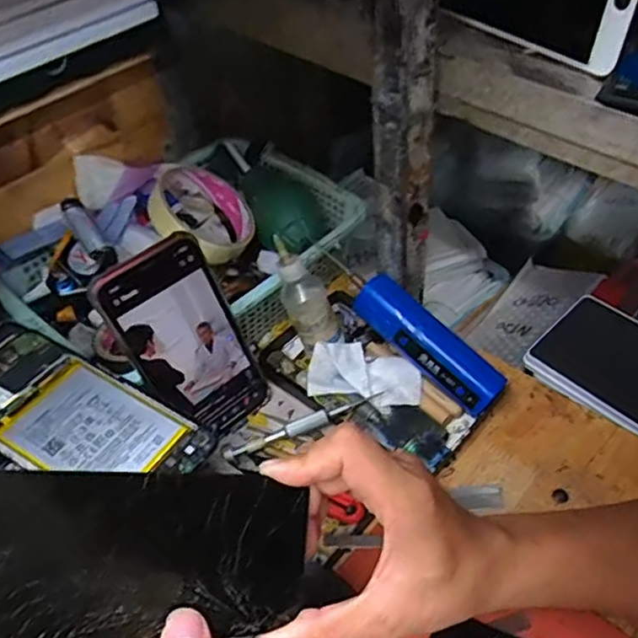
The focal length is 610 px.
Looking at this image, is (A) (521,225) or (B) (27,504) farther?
(A) (521,225)

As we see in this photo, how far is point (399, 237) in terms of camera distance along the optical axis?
0.444 meters

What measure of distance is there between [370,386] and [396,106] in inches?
7.99

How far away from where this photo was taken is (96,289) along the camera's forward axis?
1.278 feet

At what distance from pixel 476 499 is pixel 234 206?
1.073ft

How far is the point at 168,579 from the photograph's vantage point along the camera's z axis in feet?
0.850

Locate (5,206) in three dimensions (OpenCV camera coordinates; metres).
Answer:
(-0.238, -0.083, 0.508)

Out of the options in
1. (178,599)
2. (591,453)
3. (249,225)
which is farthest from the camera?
(249,225)

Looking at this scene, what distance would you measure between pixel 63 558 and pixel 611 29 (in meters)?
0.364

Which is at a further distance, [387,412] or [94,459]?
[387,412]

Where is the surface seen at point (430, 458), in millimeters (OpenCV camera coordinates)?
(82, 102, 432)

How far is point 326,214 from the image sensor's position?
1.861ft

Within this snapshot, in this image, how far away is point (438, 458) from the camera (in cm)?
42.9

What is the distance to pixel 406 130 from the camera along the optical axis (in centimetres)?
38.6

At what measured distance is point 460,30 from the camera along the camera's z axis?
1.293ft

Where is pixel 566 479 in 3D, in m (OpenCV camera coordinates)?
(0.180, 0.116, 0.413)

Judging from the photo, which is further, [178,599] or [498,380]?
[498,380]

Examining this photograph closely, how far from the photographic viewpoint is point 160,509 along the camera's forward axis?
262 mm

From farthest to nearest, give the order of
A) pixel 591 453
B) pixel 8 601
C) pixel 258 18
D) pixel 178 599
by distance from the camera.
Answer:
pixel 258 18, pixel 591 453, pixel 178 599, pixel 8 601

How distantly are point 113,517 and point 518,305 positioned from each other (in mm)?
470

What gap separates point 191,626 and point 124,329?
20.7 cm

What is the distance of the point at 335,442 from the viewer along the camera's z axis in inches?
10.68

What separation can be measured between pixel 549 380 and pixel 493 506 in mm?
140
